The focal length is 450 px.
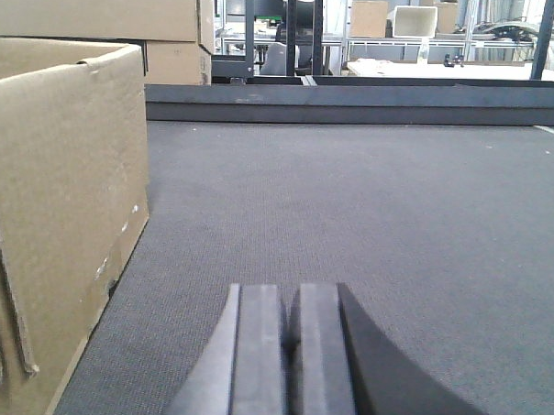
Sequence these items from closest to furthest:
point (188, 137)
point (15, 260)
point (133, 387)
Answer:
1. point (15, 260)
2. point (133, 387)
3. point (188, 137)

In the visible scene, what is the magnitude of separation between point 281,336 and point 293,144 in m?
0.76

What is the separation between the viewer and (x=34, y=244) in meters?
0.24

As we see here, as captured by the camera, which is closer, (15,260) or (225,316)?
(225,316)

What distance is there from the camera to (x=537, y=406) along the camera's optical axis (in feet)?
0.97

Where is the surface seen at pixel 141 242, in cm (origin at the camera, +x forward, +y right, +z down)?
(48.3, -14.2, 3.7)

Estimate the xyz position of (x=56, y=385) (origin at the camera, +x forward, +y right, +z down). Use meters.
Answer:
(0.288, -0.136, 0.110)

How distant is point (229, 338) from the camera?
0.314 ft

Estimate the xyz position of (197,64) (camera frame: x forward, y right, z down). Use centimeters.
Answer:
(95.2, -16.7, -30.2)

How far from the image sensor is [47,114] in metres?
0.25

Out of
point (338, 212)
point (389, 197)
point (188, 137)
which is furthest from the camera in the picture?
point (188, 137)

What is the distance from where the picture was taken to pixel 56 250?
0.27 m

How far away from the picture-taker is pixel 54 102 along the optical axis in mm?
260

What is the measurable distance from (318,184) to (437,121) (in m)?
0.48

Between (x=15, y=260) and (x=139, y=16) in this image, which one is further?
(x=139, y=16)

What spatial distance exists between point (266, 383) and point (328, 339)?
0.056ft

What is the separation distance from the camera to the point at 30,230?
0.24 metres

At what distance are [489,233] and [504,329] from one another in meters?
0.18

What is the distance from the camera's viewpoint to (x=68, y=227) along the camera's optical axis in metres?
0.29

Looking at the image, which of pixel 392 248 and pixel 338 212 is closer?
pixel 392 248

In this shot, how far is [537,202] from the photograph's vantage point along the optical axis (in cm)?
60.8

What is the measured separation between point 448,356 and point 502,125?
32.45 inches

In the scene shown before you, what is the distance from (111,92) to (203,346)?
0.684 ft
